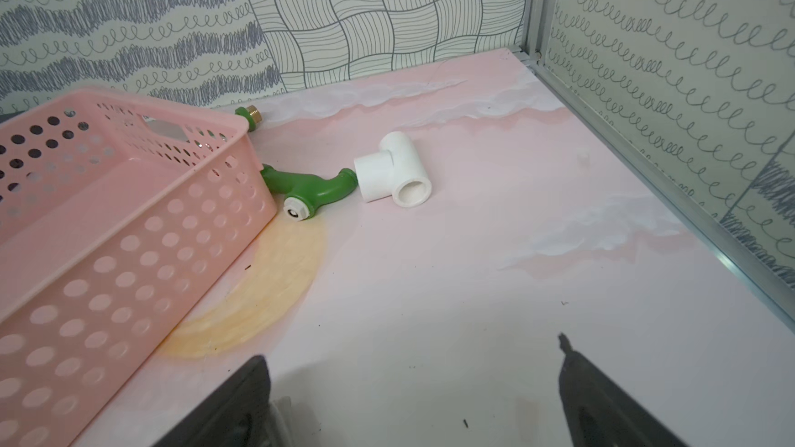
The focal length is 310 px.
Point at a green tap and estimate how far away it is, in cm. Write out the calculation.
Position in the image: (307, 191)
Edge pixels: (307, 218), (309, 174)
Size in the image = √((309 − 307)² + (218 − 174)²) = 44 px
Actual size ≈ 3.9 cm
Distance = focal length × actual size / size in the image = 310 × 3.9 / 44 = 27.5 cm
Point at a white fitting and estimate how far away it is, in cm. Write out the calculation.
Position in the image: (390, 172)
Edge pixels: (360, 189), (420, 161)
Size in the image = √((420 − 360)² + (189 − 161)²) = 66 px
Actual size ≈ 5.7 cm
Distance = focal length × actual size / size in the image = 310 × 5.7 / 66 = 26.8 cm
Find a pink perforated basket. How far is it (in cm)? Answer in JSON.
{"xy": [125, 199], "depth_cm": 33.0}
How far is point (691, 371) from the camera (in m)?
0.172
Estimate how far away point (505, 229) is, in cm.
24.9
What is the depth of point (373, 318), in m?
0.212
